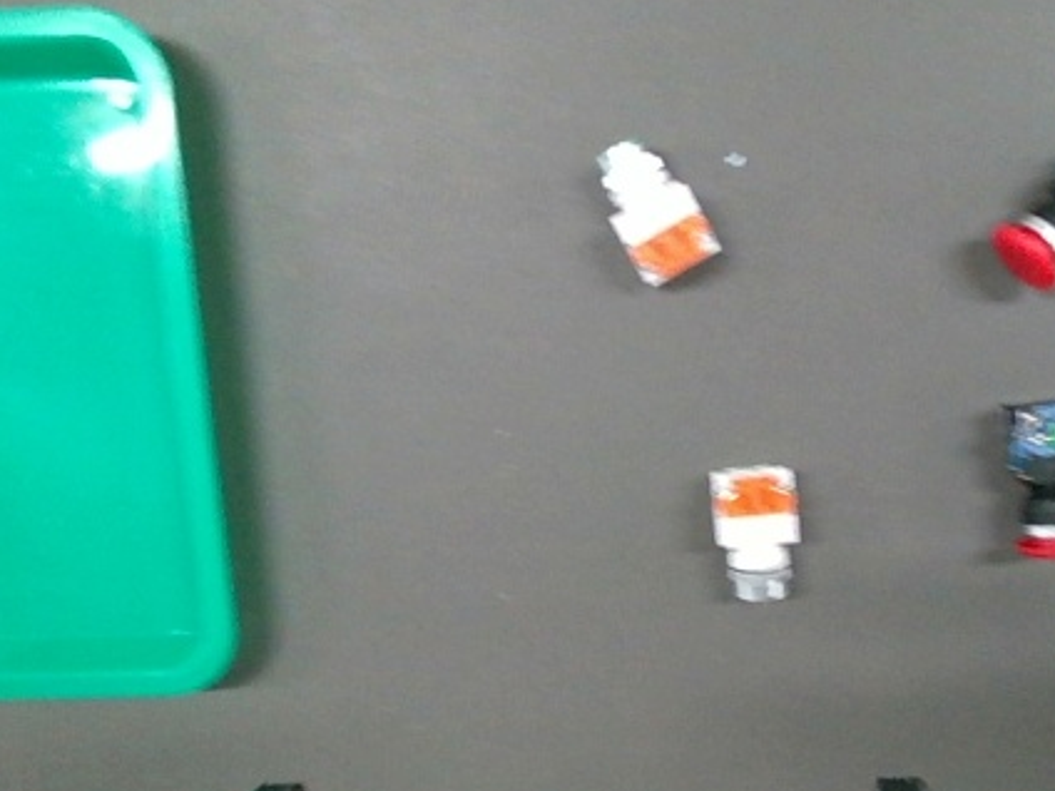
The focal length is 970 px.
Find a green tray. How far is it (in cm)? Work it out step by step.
Location: (38, 513)
Opposite edges: (43, 8), (43, 695)
Apparent size = 695 − 8 = 687 px
Actual size ≈ 33.3 cm
Distance from the camera = focal length × actual size / apparent size = 970 × 33.3 / 687 = 47.0 cm
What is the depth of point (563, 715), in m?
0.519
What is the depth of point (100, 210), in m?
0.474
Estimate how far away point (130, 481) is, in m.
0.498
